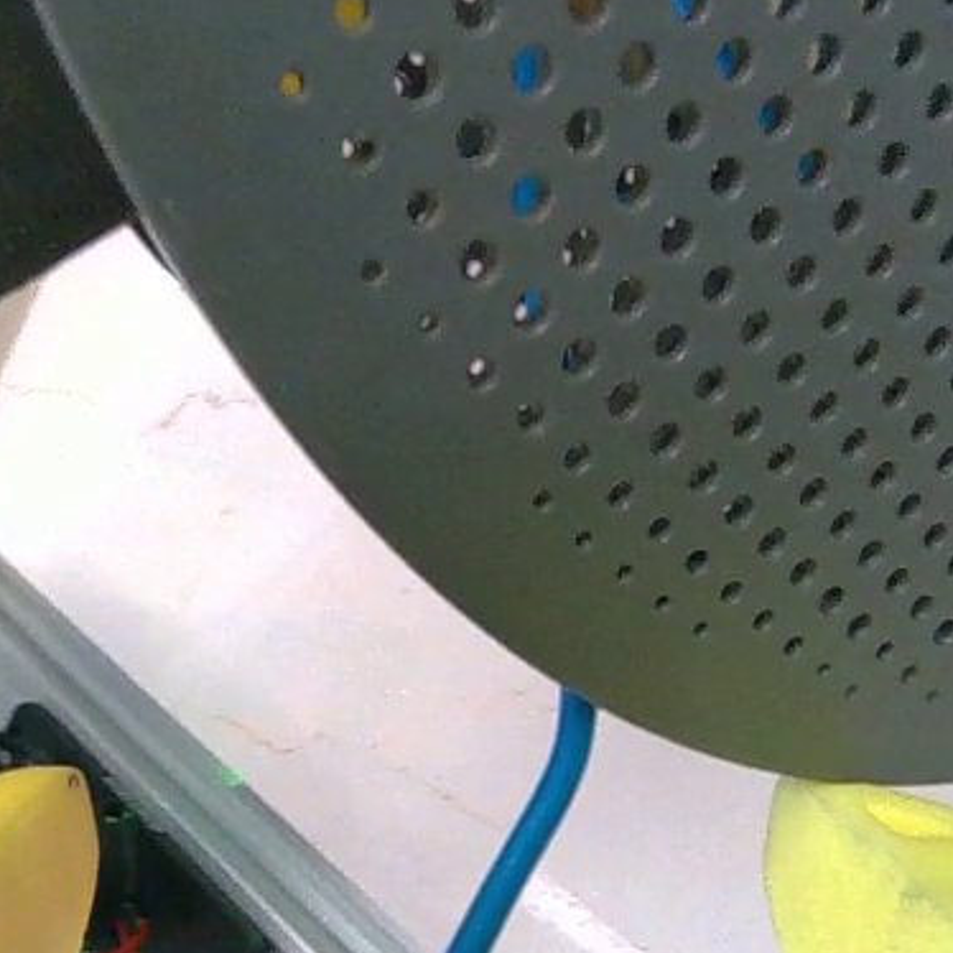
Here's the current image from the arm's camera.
- In this picture, the grey perforated spool at pixel (717, 240) is left of the gripper or right?
- right
- In the wrist cam view, is the grey perforated spool at pixel (717, 240) up or down from where the gripper points, and by how much?
- up by 5.8 cm
